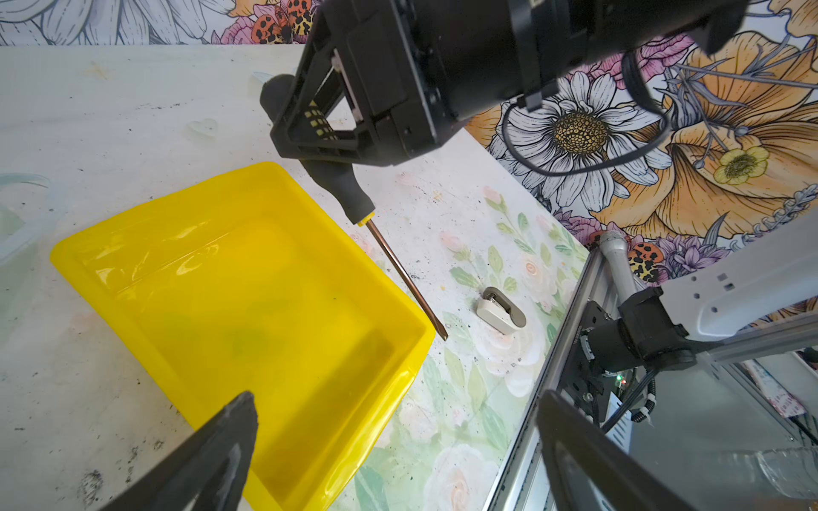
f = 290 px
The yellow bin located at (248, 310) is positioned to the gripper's left.
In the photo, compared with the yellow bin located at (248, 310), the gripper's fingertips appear lower.
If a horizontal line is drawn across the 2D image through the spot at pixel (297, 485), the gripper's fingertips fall above it.
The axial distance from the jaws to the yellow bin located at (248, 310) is 6.7 inches.
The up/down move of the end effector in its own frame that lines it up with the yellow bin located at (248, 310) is 3.6 inches down.
